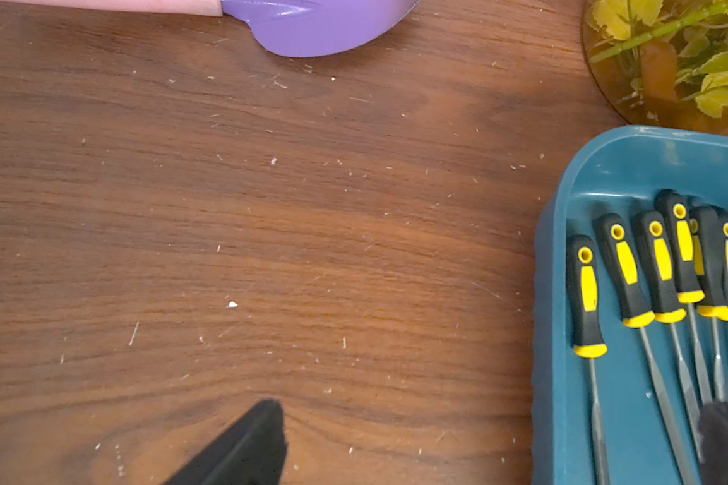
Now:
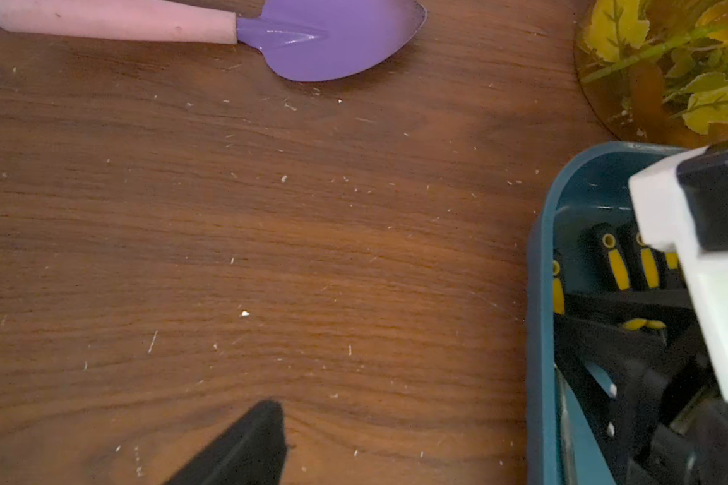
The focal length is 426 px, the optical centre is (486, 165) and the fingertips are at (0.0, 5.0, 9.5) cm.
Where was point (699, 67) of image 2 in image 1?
[713, 47]
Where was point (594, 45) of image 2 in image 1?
[604, 21]
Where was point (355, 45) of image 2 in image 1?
[349, 18]
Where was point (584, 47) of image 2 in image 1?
[593, 23]
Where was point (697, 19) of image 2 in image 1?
out of view
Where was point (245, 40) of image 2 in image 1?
[231, 11]
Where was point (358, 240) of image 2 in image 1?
[353, 227]
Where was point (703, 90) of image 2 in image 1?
[718, 71]
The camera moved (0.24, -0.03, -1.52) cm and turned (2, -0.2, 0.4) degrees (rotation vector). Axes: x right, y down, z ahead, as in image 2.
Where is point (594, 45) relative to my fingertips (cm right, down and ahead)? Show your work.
In image 1: (604, 21)
Lens distortion: small
Corrected for the turn = (604, 21) rotated by (-2, 0.2, -0.4) degrees = (603, 36)
Disparity in x = 603 - 594 = 9 px, too small to triangulate
Estimated depth ≈ 29.6 cm
Right of the camera ≈ 7.6 cm
Down from the camera ≈ -7.9 cm
Offset = (right, down, depth) - fingertips = (7.6, -7.9, 29.6) - (0.0, 5.0, 9.5) = (7.6, -12.9, 20.1) cm
Would closing now pinch that exact spot? no
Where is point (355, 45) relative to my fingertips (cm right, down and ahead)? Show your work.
In image 1: (349, 18)
Lens distortion: small
Corrected for the turn = (349, 18) rotated by (-2, 0.2, -0.4) degrees = (351, 36)
Disparity in y = 36 - 45 = -9 px, too small to triangulate
Estimated depth ≈ 27.6 cm
Right of the camera ≈ -8.5 cm
Down from the camera ≈ -7.3 cm
Offset = (right, down, depth) - fingertips = (-8.5, -7.3, 27.6) - (0.0, 5.0, 9.5) = (-8.5, -12.3, 18.1) cm
Would closing now pinch that exact spot? no
